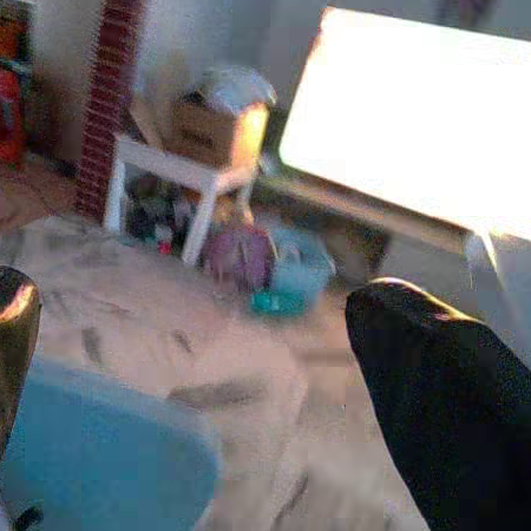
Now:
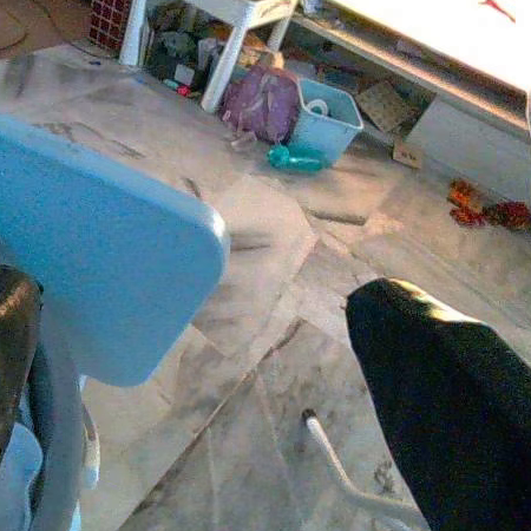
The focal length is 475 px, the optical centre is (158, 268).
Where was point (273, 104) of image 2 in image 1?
[249, 257]
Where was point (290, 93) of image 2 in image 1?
[263, 247]
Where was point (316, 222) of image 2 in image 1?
[307, 363]
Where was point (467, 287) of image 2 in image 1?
hidden
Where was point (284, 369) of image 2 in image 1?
out of view
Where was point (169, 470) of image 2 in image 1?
out of view
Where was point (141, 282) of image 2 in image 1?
[142, 496]
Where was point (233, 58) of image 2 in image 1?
[206, 218]
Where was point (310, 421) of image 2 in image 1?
out of view
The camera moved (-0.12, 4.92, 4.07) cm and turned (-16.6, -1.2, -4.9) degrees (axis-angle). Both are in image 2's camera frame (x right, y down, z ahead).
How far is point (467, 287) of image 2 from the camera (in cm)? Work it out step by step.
In image 1: hidden, so can't triangulate
Depth by eye ≈ 143.0 cm
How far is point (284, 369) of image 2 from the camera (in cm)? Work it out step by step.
In image 1: out of view, so can't triangulate
Depth by eye ≈ 104.9 cm
